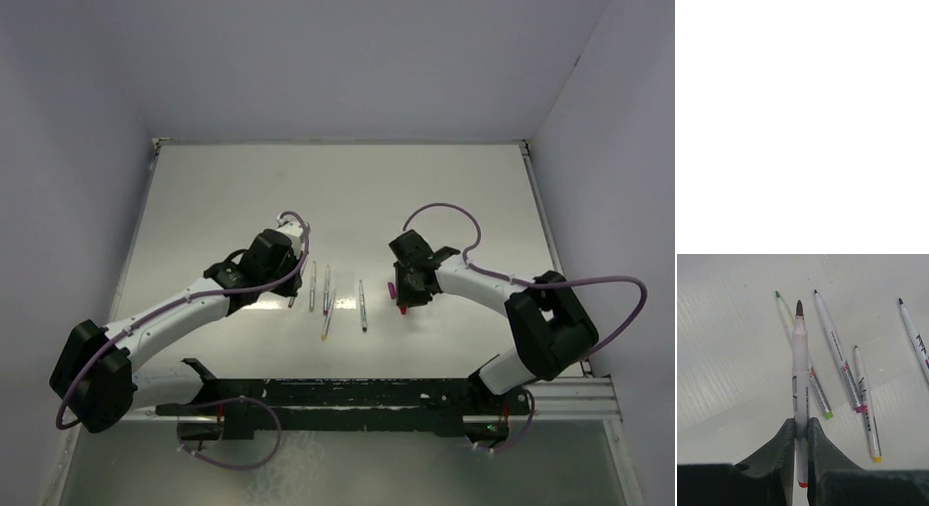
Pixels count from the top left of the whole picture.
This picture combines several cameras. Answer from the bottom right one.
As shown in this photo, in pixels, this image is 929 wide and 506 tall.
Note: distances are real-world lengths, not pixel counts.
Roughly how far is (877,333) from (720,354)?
0.160m

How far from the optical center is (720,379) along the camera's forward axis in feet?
0.720

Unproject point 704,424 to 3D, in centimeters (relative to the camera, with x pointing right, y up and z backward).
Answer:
(-9.5, -4.3, -22.1)

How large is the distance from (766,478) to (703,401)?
0.198 m

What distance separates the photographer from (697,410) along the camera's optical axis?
0.720 ft

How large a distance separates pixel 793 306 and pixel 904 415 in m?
0.171

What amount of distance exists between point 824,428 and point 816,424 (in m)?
0.112

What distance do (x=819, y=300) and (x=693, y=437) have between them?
182mm

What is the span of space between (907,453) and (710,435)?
0.218 m

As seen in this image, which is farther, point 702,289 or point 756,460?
point 702,289

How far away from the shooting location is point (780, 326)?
0.728 feet

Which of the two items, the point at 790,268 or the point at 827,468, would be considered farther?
the point at 790,268

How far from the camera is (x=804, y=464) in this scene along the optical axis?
128mm

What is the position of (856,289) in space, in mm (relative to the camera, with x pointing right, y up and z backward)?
(55, 92, -228)

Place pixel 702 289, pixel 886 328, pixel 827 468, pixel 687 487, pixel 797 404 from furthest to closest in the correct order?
pixel 886 328 > pixel 702 289 > pixel 797 404 > pixel 827 468 > pixel 687 487

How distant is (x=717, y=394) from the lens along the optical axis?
22.0cm

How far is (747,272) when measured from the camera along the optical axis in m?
0.214

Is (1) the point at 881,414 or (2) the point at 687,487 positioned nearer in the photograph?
(2) the point at 687,487

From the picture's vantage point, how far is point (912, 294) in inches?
9.31

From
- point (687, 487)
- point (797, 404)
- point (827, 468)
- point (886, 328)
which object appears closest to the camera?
point (687, 487)

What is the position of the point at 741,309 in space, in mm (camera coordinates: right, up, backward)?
(-58, 66, -216)

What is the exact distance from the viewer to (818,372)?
0.757ft

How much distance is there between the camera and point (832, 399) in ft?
0.772
